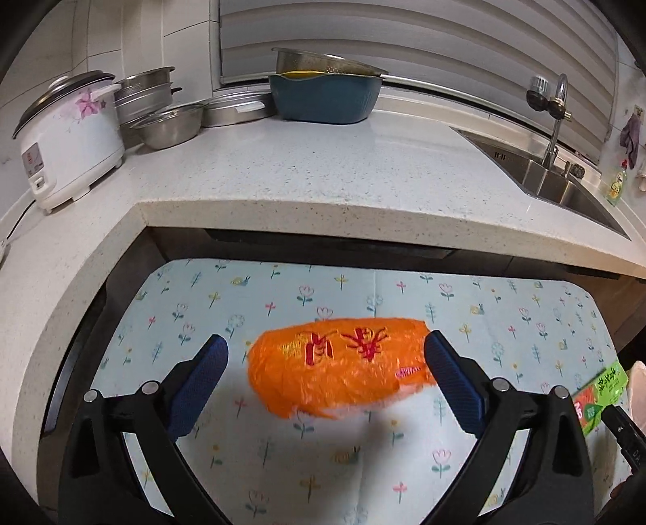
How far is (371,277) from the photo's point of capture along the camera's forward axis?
261 millimetres

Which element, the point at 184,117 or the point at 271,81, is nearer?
the point at 184,117

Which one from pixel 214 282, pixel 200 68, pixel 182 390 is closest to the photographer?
pixel 182 390

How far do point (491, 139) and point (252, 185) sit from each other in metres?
0.771

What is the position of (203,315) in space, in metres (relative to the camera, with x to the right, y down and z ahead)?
(-0.120, 0.053, 0.223)

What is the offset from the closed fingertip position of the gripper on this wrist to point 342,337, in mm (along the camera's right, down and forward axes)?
(15, 21, 48)

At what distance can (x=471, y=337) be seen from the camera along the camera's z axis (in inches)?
7.97

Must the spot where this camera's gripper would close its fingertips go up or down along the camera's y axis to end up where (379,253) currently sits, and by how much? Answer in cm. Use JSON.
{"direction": "up", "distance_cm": 4.5}

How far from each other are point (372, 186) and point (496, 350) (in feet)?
0.709

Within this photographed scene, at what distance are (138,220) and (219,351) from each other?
0.852ft

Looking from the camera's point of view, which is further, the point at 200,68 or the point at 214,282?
the point at 200,68

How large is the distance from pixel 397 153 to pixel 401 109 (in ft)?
1.353

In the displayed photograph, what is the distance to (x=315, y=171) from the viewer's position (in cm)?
28.3

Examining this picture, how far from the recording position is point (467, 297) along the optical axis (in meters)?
0.237

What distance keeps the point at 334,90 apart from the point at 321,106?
4.5cm

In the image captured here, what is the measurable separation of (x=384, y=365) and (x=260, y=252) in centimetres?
18.5

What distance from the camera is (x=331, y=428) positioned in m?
0.152

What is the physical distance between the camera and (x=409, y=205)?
0.233m

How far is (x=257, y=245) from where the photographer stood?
27.4 centimetres

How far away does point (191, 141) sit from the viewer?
41.1cm

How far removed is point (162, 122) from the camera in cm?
36.0

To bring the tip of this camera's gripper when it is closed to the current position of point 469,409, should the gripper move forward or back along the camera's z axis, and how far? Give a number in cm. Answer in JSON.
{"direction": "back", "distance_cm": 6.7}

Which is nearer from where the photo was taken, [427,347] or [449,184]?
[427,347]

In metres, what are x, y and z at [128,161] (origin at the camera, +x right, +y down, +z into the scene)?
(-0.415, -0.213, 0.374)

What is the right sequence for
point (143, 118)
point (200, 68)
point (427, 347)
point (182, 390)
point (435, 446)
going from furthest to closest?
point (200, 68), point (143, 118), point (435, 446), point (427, 347), point (182, 390)

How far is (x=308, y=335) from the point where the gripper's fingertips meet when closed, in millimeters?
57

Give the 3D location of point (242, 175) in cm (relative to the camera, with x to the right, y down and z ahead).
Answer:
(-9.8, -10.5, 27.6)
